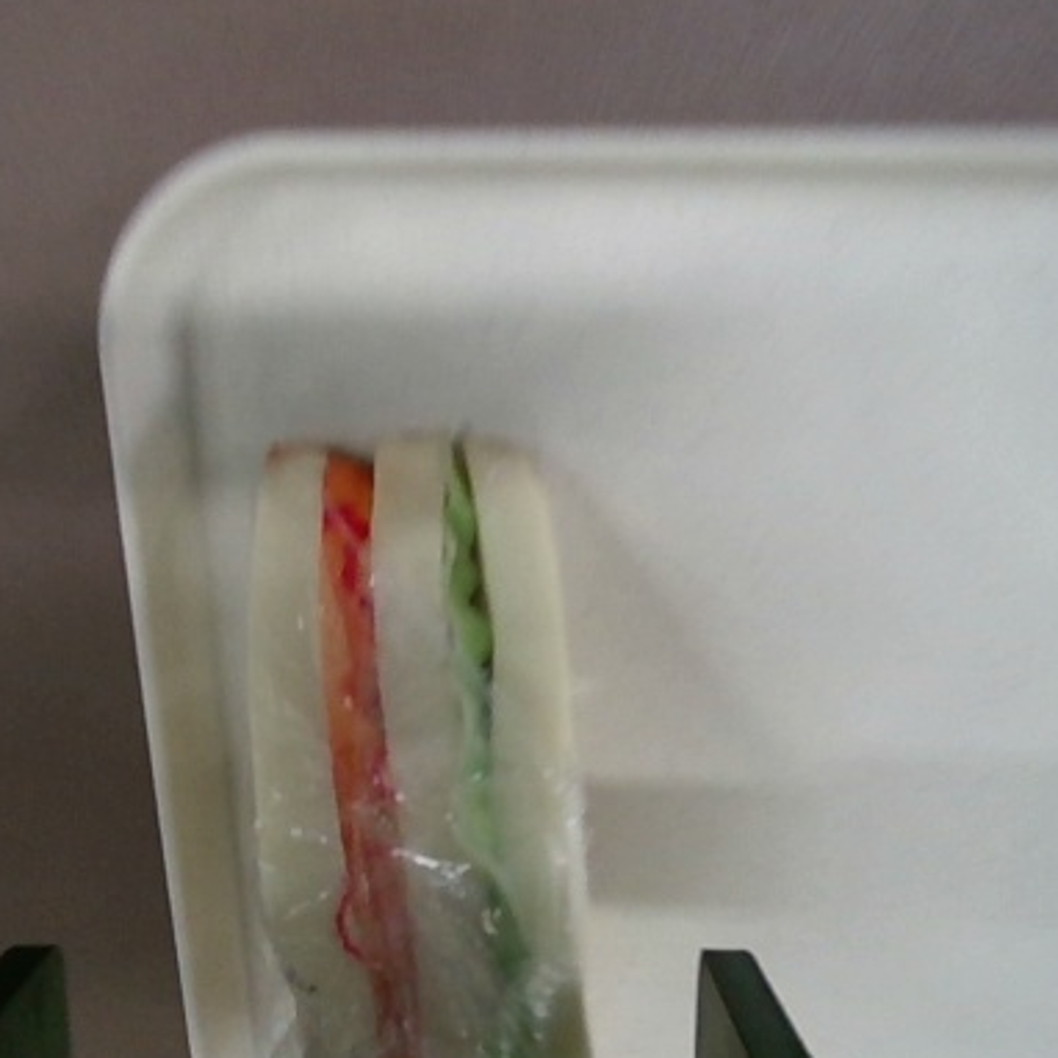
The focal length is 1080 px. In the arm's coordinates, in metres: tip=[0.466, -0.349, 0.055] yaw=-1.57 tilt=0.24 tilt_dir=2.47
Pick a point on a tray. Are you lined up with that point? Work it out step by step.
Tray: pixel (907, 469)
Going straight down, the gripper lands at: (390, 964)
Gap right in the image ≈ 0.079 m
Gap up in the image ≈ 0.066 m
Image right, in the arm's axes = (cos(yaw), sin(yaw)) = (cos(-1.57), sin(-1.57)) = (0.001, -1.000)
Image up, in the arm's axes = (-sin(yaw), cos(yaw)) = (1.000, 0.001)
Move = gap right · image right + gap up · image up = 0.079 · (0.001, -1.000) + 0.066 · (1.000, 0.001) = (0.066, -0.079) m
Target = tip + move = (0.466, -0.349) + (0.066, -0.079) = (0.532, -0.428) m
Length of the move = √(0.066² + (-0.079)²) = 0.103 m
Lined up (within 0.02 m)? 0.103 ≥ 0.02, so no
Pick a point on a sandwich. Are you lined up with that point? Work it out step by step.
Sandwich: pixel (411, 887)
Going straight down, the gripper lands at: (390, 964)
Gap right in the image ≈ 0.005 m
Gap up in the image ≈ 0.018 m
Image right, in the arm's axes = (cos(yaw), sin(yaw)) = (cos(-1.57), sin(-1.57)) = (0.001, -1.000)
Image up, in the arm's axes = (-sin(yaw), cos(yaw)) = (1.000, 0.001)
Move = gap right · image right + gap up · image up = 0.005 · (0.001, -1.000) + 0.018 · (1.000, 0.001) = (0.018, -0.005) m
Target = tip + move = (0.466, -0.349) + (0.018, -0.005) = (0.484, -0.354) m
Length of the move = √(0.018² + (-0.005)²) = 0.019 m
Lined up (within 0.02 m)? 0.019 < 0.02, so yes
